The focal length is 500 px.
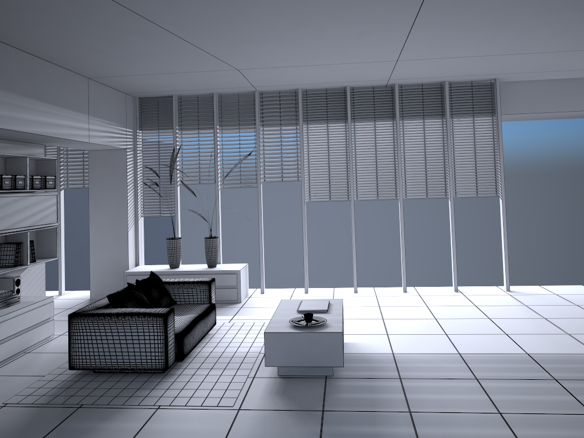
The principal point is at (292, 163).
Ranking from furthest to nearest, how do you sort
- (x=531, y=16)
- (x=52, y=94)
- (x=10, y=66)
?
(x=52, y=94)
(x=10, y=66)
(x=531, y=16)

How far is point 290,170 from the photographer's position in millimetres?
7667

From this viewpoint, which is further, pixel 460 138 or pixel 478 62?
pixel 460 138

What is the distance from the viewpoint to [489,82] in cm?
741

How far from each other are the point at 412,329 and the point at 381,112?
3.33m

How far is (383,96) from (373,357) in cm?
412

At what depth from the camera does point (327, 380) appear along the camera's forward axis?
410 cm

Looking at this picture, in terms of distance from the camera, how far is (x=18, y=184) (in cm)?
549

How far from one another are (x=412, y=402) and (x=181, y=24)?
141 inches

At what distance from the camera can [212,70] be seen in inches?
246

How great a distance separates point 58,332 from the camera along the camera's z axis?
575cm

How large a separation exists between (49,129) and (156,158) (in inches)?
94.5

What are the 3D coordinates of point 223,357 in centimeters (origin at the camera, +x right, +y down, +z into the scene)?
(-64, 183, 473)

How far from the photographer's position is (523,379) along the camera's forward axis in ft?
13.1

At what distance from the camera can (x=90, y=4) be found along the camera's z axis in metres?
3.93

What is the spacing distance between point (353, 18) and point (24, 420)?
4041 mm

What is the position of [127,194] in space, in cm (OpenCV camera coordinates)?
(-245, 46, 749)

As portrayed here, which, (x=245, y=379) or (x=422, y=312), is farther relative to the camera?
(x=422, y=312)

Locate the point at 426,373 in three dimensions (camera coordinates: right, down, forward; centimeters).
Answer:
(112, 175, 419)

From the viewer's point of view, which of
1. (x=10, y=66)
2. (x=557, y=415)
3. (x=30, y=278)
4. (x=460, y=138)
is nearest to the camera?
(x=557, y=415)

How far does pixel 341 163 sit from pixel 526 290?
3.19 meters

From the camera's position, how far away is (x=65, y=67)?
19.3 ft

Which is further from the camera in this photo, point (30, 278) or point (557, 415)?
point (30, 278)
